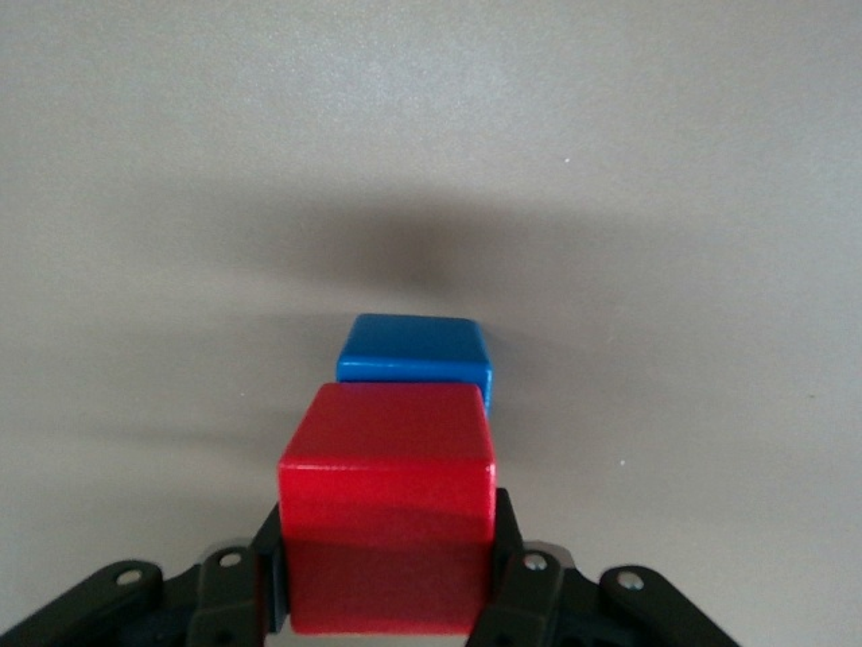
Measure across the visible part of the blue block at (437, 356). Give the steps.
Real size ≈ 5.0 cm
Opposite edges: (347, 339), (490, 367)
Size in the image = sqrt((490 - 347)^2 + (367 - 339)^2) = 146 px
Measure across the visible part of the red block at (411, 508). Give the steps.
Real size ≈ 5.0 cm
Opposite edges: (280, 508), (493, 508)
Size in the image = 493 - 280 = 213 px
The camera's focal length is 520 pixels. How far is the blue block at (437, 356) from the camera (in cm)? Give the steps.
Distance from the camera = focal length * real size / size in the image = 520 * 5.0 / 146 = 17.8 cm
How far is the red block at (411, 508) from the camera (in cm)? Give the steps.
Distance from the camera = focal length * real size / size in the image = 520 * 5.0 / 213 = 12.2 cm
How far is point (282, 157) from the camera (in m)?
0.188
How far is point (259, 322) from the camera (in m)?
0.208
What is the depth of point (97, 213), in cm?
19.3
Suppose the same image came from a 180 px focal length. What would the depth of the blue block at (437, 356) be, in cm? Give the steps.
Distance from the camera = focal length * real size / size in the image = 180 * 5.0 / 146 = 6.2 cm
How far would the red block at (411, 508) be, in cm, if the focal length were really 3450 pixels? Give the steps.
Distance from the camera = focal length * real size / size in the image = 3450 * 5.0 / 213 = 81.0 cm
